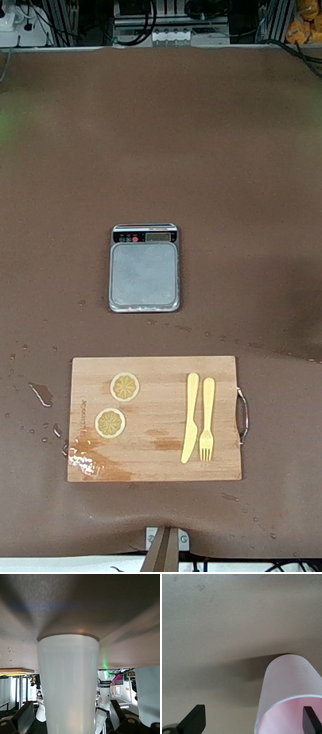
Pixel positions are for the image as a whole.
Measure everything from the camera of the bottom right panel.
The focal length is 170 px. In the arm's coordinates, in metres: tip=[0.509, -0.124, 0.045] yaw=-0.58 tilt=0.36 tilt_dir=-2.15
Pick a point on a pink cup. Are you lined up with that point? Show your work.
Pink cup: at (297, 704)
Where the gripper would land: (256, 682)
Offset right in the picture ≈ 0.050 m
Offset up in the picture ≈ -0.012 m
Picture right, in the arm's axes = (cos(yaw), sin(yaw)) = (cos(-0.58), sin(-0.58)) = (0.836, -0.548)
Picture up, in the arm's axes = (-sin(yaw), cos(yaw)) = (0.548, 0.836)
Move = offset right · picture right + offset up · picture up = 0.050 · (0.836, -0.548) + (-0.012) · (0.548, 0.836) = (0.035, -0.037) m
New position = tip + move = (0.509, -0.124) + (0.035, -0.037) = (0.544, -0.161) m
Distance to move = √(0.035² + (-0.037)²) = 0.051 m
Lined up (within 0.02 m)? 0.051 ≥ 0.02, so no
